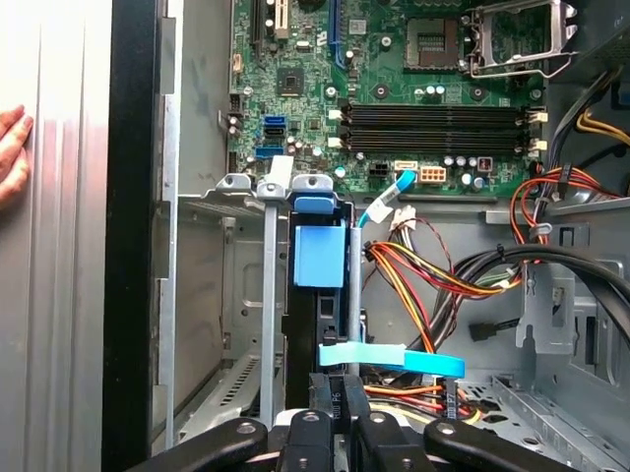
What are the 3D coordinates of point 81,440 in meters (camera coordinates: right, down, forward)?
(-0.206, 0.175, 0.338)

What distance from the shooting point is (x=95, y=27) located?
1.097 ft

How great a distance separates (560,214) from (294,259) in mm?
208

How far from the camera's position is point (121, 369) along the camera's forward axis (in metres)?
0.15

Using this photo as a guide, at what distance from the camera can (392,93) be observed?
0.990ft

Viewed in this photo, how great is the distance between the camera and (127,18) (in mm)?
152

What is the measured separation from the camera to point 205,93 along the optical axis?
0.26m

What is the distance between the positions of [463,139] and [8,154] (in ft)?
1.21

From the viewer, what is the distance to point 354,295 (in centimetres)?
17.5

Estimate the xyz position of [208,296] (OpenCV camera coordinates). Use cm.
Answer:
(-7.7, 4.0, 27.9)

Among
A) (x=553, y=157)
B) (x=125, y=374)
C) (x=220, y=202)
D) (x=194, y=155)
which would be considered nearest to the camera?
(x=125, y=374)

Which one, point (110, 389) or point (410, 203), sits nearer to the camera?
point (110, 389)

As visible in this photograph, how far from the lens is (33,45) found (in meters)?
0.34

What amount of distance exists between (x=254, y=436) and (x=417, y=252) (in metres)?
0.24

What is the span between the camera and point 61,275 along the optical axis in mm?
338

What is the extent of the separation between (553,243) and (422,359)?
0.18m

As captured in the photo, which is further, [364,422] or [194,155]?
[194,155]

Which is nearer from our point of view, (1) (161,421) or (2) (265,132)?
(1) (161,421)

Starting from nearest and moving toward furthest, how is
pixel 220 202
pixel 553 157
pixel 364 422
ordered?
pixel 364 422 → pixel 220 202 → pixel 553 157

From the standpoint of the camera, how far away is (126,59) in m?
0.15

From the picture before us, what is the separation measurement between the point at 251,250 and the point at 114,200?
0.567 ft

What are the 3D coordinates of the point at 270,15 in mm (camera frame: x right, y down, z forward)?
(-35, -177, 301)

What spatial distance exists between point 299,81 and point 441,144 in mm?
120
